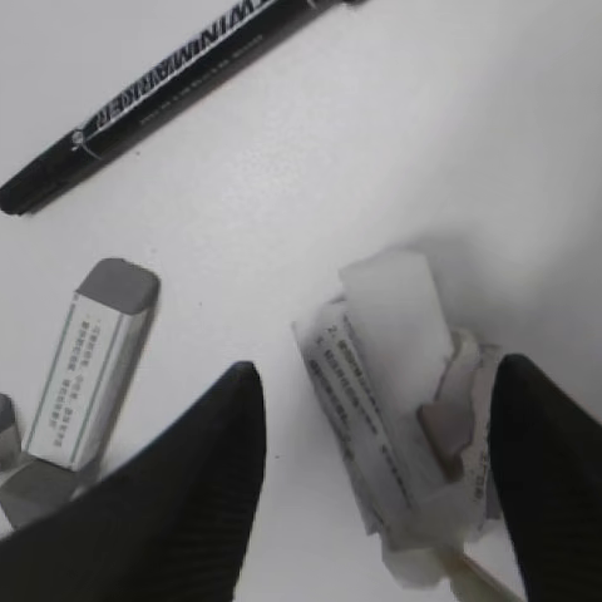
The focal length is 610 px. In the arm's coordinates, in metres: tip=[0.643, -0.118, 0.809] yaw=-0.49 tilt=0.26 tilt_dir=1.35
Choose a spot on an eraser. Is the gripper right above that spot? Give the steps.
Eraser: pixel (113, 304)
Where the gripper would land: (379, 406)
Offset right in the picture ≈ -0.065 m
Offset up in the picture ≈ 0.014 m
Picture right, in the arm's axes = (cos(yaw), sin(yaw)) = (cos(-0.49), sin(-0.49)) = (0.882, -0.471)
Picture up, in the arm's axes = (-sin(yaw), cos(yaw)) = (0.471, 0.882)
Move = offset right × picture right + offset up × picture up = -0.065 × (0.882, -0.471) + 0.014 × (0.471, 0.882) = (-0.051, 0.043) m
New position = tip + move = (0.643, -0.118) + (-0.051, 0.043) = (0.592, -0.075) m
Length of the move = √((-0.051)² + 0.043²) = 0.067 m
Lined up (within 0.02 m)? 0.067 ≥ 0.02, so no
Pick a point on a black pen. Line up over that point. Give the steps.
Black pen: pixel (238, 36)
Where the gripper would land: (379, 406)
Offset right in the picture ≈ -0.032 m
Offset up in the picture ≈ 0.076 m
Picture right, in the arm's axes = (cos(yaw), sin(yaw)) = (cos(-0.49), sin(-0.49)) = (0.882, -0.471)
Picture up, in the arm's axes = (-sin(yaw), cos(yaw)) = (0.471, 0.882)
Move = offset right × picture right + offset up × picture up = -0.032 × (0.882, -0.471) + 0.076 × (0.471, 0.882) = (0.008, 0.082) m
New position = tip + move = (0.643, -0.118) + (0.008, 0.082) = (0.651, -0.036) m
Length of the move = √(0.008² + 0.082²) = 0.082 m
Lined up already (within 0.02 m)? 0.082 ≥ 0.02, so no
